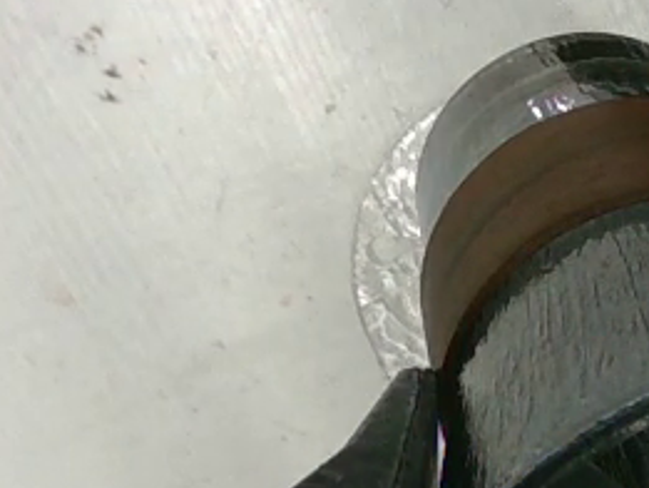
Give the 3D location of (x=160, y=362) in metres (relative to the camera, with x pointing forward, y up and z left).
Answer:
(0.324, -0.038, 0.051)

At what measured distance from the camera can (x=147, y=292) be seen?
1.043 feet

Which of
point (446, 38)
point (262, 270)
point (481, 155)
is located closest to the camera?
point (481, 155)

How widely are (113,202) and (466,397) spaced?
212mm

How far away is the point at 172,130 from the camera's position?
0.301 m

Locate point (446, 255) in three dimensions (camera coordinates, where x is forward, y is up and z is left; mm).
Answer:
(145, -2, -18)

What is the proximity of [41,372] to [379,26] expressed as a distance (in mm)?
159

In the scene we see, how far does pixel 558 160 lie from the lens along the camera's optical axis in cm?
13.5

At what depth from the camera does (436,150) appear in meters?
0.174

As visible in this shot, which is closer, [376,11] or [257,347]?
[376,11]

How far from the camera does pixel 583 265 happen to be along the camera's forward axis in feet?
0.383

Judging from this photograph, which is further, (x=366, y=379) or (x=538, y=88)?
(x=366, y=379)

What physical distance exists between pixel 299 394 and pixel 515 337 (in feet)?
0.678

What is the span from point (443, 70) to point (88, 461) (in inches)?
6.99

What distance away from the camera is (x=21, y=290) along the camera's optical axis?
1.076ft

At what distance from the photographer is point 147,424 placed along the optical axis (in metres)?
0.332

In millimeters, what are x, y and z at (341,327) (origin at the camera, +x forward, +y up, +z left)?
(306, -26, -6)

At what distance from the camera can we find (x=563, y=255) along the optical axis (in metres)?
0.122

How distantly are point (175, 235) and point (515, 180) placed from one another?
0.187m

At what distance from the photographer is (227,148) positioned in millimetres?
298

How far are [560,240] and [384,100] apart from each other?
0.535 feet

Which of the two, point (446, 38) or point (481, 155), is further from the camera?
point (446, 38)

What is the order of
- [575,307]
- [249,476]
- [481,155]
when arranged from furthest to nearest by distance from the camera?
[249,476] > [481,155] > [575,307]
